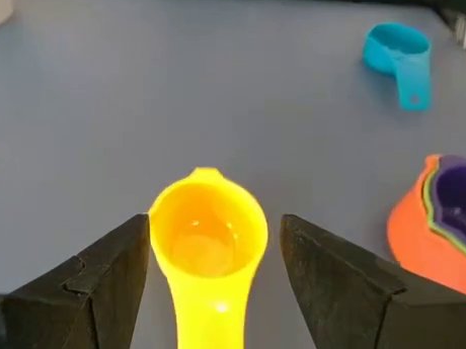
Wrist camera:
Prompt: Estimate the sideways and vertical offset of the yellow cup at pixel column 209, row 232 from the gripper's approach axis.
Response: Right: 0.5 centimeters and down: 6.3 centimeters.

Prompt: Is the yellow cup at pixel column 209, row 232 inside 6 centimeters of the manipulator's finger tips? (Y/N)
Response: N.

